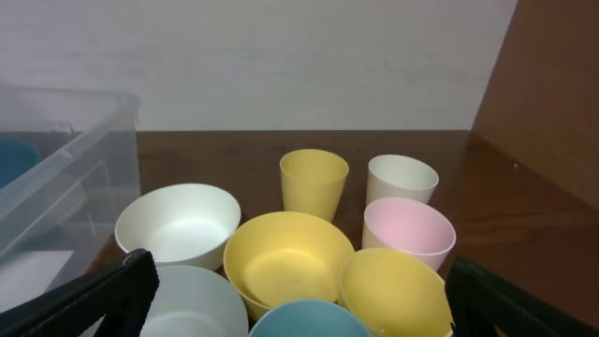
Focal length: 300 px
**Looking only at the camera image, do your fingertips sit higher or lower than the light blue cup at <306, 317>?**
Higher.

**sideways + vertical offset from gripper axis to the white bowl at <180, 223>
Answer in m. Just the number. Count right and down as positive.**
(-0.138, 0.136)

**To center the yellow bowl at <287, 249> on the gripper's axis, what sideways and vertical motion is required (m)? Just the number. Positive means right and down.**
(-0.011, 0.150)

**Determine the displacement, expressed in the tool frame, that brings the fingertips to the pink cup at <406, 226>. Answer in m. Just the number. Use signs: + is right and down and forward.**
(0.110, 0.110, 0.184)

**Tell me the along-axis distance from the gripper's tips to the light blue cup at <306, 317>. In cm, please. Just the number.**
6.4

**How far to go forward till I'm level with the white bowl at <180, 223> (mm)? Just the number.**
224

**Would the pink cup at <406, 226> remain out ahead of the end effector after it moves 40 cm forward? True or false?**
False.

